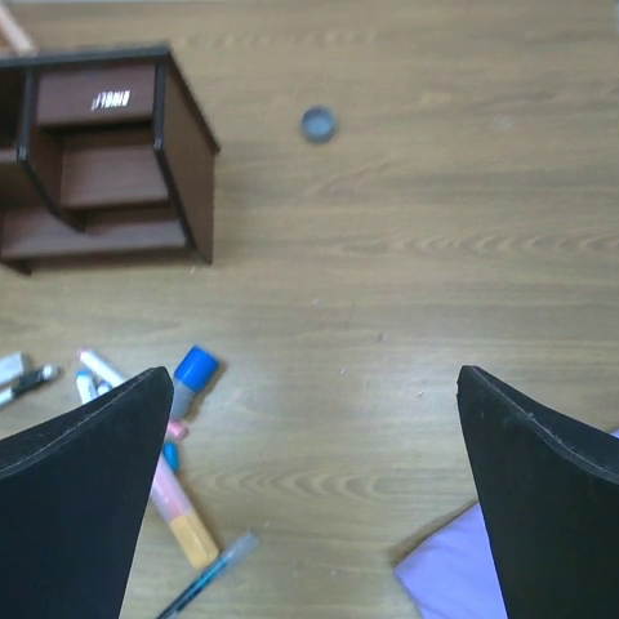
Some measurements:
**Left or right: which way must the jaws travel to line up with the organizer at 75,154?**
Left

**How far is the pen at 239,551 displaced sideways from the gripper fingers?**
Left by 6.9 centimetres

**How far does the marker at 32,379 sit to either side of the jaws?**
Left by 25.8 centimetres

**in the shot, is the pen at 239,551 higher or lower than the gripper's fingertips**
Lower

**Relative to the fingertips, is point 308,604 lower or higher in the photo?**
Lower

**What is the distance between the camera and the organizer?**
41.4 centimetres

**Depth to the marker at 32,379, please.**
44.5 centimetres

